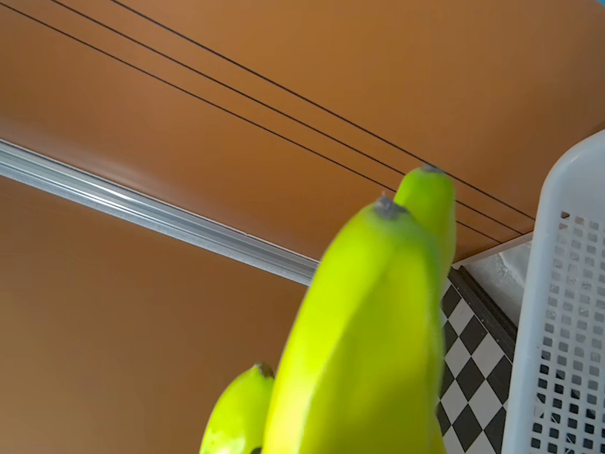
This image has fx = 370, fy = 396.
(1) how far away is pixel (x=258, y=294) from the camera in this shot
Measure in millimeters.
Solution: Around 752 millimeters
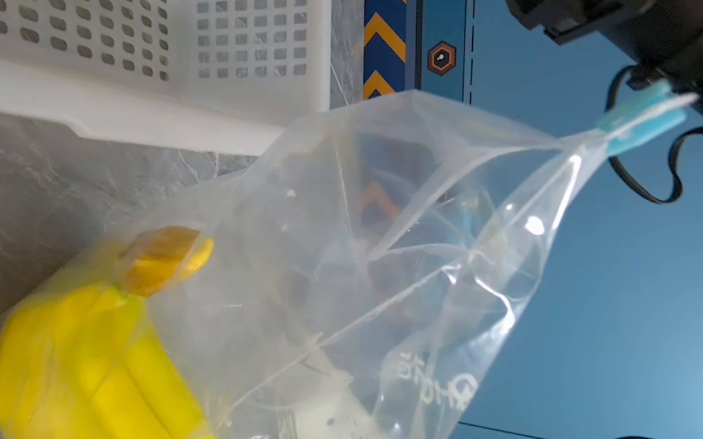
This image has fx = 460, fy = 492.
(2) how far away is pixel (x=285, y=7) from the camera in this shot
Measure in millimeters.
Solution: Around 328 millimeters
